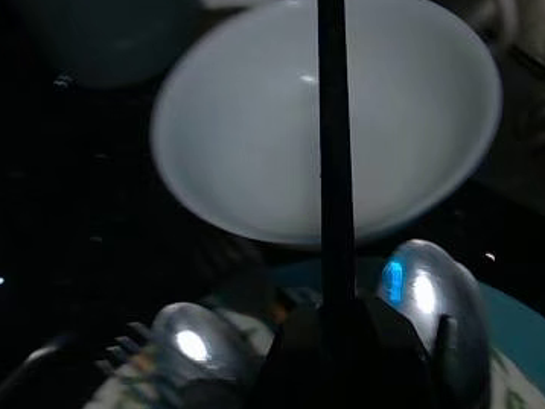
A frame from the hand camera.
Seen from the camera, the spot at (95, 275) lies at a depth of 308 millimeters.
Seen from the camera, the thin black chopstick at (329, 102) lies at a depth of 119 millimeters.
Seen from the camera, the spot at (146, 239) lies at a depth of 314 millimeters.
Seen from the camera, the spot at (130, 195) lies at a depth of 338 millimeters.
